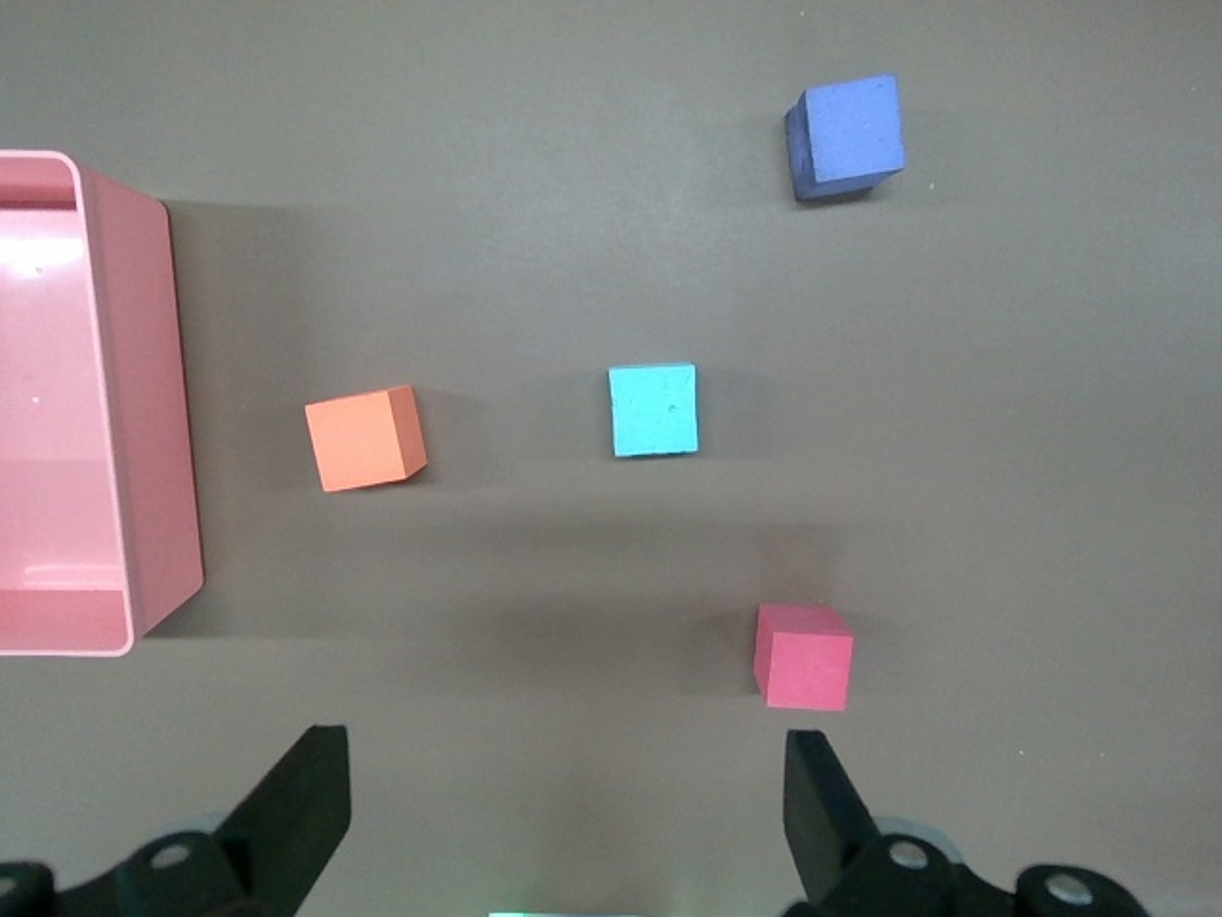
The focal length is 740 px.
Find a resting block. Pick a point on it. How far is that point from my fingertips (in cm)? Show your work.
Where the fingertips would meet: at (570, 746), depth ≈ 16.4 cm
Resting block: at (842, 128), depth ≈ 47.1 cm
Forward = object depth - fingertip depth = 47.1 - 16.4 = 30.7 cm
Right of the fingertips ≈ 15.5 cm
Down from the fingertips ≈ -27.8 cm
Distance = sqrt(forward^2 + right^2 + down^2) = sqrt(30.7^2 + 15.5^2 + (-27.8)^2) = 44.2 cm
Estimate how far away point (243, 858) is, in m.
0.11
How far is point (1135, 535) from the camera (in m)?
0.58
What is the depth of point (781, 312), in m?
0.55
